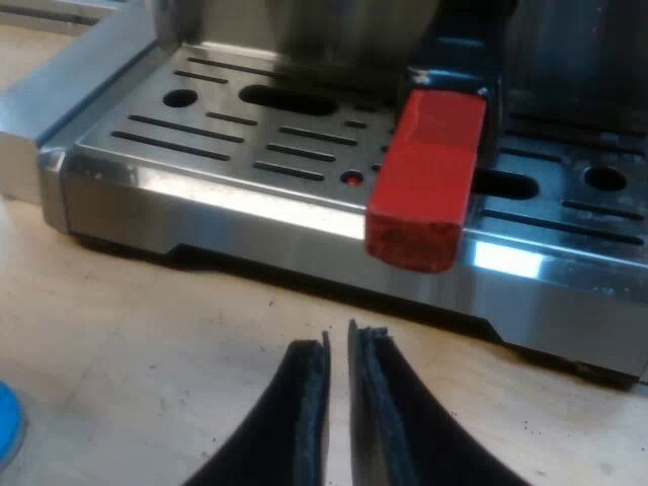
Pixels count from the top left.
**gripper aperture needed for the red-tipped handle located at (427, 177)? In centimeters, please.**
2 cm

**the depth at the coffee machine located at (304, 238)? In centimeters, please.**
28 cm

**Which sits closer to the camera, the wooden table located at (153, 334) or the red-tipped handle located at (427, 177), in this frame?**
The red-tipped handle

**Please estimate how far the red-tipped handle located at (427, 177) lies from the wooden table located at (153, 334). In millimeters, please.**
199 mm

